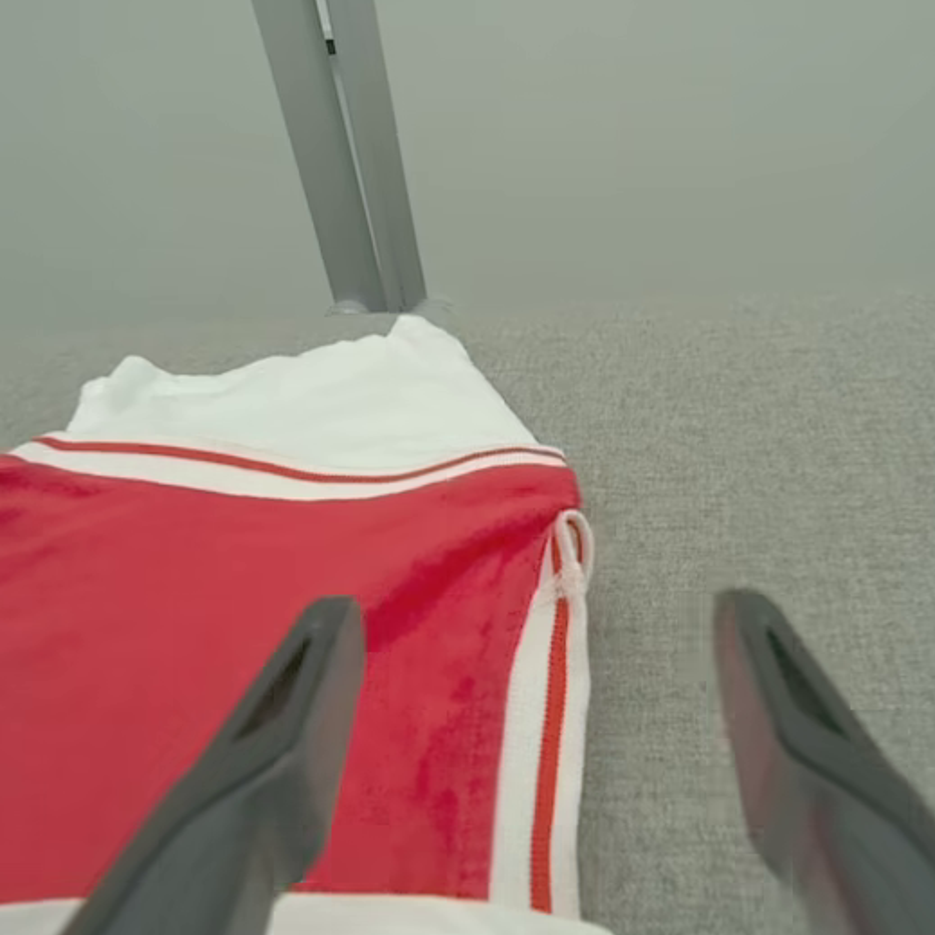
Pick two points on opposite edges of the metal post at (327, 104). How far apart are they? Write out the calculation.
Real size ~ 7.6 cm
Endpoints: (282, 113), (390, 92)
Size in pixels = sqrt((390 - 282)**2 + (113 - 92)**2) = 110 px
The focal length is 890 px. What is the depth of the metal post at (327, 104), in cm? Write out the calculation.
Distance = focal length * real size / size in pixels = 890 * 7.6 / 110 = 61.5 cm
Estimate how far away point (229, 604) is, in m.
0.209
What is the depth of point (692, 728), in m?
0.177
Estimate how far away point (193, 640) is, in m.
0.202
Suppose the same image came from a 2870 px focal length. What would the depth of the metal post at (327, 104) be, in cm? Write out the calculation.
Distance = focal length * real size / size in pixels = 2870 * 7.6 / 110 = 198.3 cm
